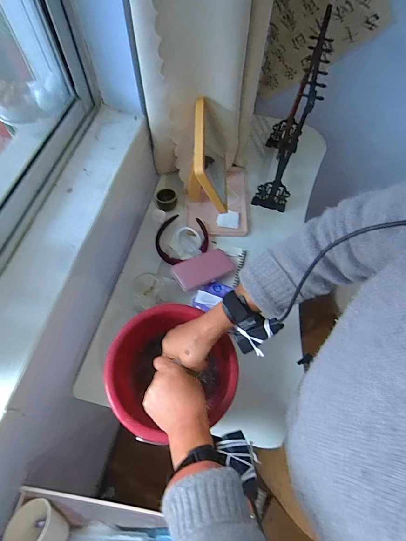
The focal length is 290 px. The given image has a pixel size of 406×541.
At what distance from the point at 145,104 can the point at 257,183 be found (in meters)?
0.41

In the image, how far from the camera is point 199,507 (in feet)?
0.97

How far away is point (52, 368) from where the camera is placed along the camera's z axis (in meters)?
0.73

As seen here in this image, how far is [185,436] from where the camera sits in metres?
0.38

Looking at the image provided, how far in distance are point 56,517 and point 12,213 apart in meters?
0.54

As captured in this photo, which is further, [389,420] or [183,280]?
[183,280]

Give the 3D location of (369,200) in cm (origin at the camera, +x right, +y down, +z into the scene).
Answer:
(19.5, -8.2, 34.0)

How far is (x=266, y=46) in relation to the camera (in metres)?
0.89

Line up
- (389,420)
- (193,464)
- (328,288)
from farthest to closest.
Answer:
1. (328,288)
2. (193,464)
3. (389,420)

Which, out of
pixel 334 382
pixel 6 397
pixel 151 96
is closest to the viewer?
pixel 334 382

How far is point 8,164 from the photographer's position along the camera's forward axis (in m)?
0.70

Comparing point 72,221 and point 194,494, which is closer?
point 194,494

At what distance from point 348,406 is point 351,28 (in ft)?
3.26

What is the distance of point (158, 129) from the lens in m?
0.74

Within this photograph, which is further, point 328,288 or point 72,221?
point 72,221

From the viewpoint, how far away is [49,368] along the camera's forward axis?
726mm

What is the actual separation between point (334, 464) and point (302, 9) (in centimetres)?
105.1

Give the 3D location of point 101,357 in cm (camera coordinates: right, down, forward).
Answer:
(-22.4, 19.3, 64.5)

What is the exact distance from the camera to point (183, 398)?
40.6 cm

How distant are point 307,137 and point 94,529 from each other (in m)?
1.13

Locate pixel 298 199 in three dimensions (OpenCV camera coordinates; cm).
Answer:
(28.4, -21.3, 87.1)

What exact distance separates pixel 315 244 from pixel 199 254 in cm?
40.5

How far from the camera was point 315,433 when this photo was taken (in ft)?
0.98
